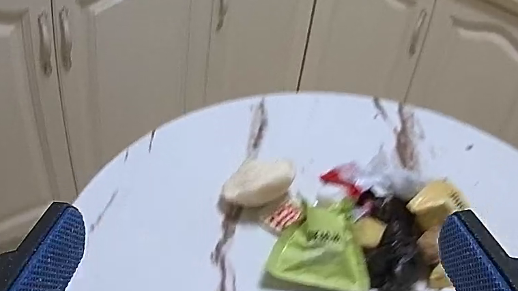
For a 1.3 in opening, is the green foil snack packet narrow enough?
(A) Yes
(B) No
B
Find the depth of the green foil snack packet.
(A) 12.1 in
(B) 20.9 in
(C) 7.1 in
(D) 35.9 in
A
